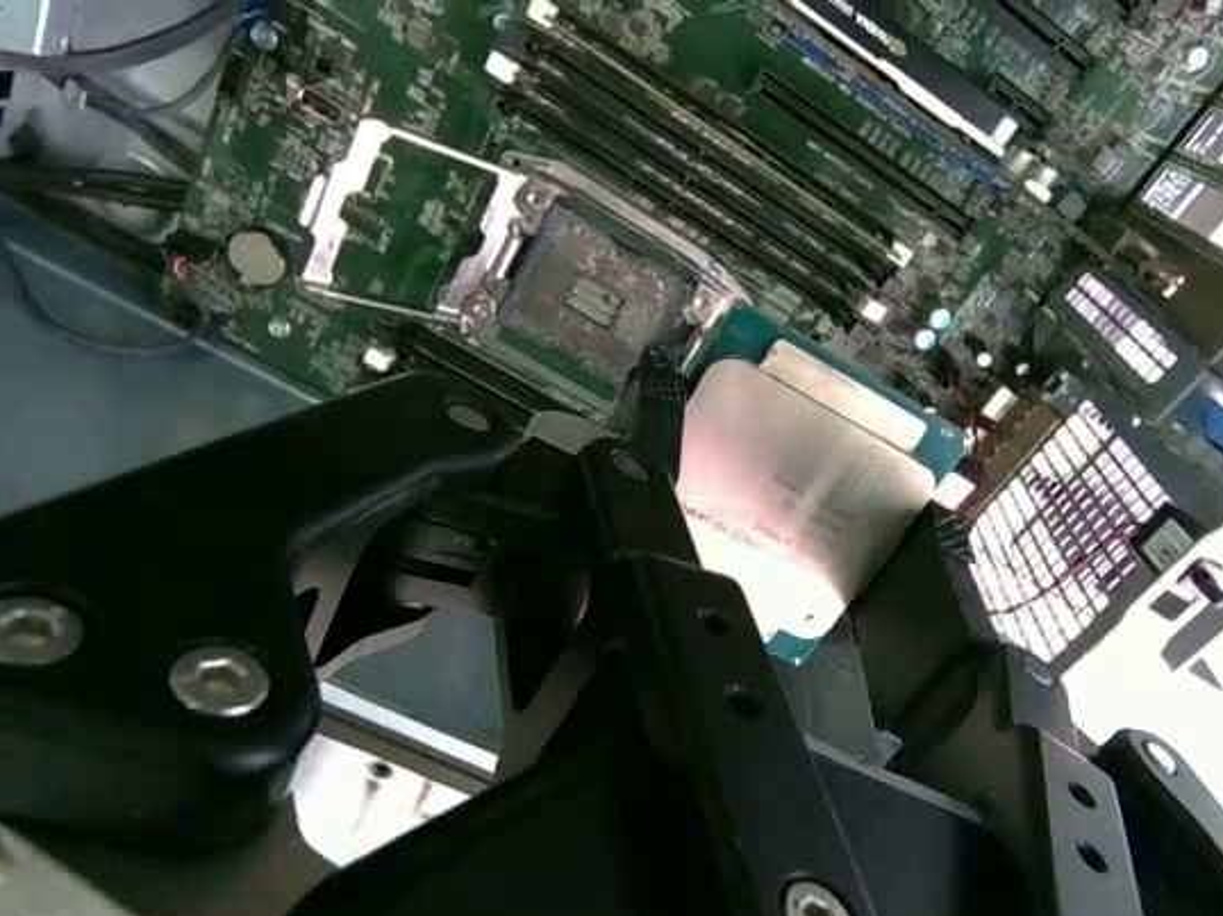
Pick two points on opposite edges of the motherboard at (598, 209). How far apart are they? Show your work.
True span ≈ 32.7 cm
Opposite edges: (185, 209), (1092, 209)
Span in pixels = 1092 - 185 = 907 px
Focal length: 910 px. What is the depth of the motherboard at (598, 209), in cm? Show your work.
Distance = focal length * true span / span in pixels = 910 * 32.7 / 907 = 32.8 cm
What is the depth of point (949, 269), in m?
0.33
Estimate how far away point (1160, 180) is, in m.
0.32
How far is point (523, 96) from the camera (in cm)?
30.2
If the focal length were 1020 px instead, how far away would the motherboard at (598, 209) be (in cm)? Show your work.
Distance = focal length * true span / span in pixels = 1020 * 32.7 / 907 = 36.8 cm
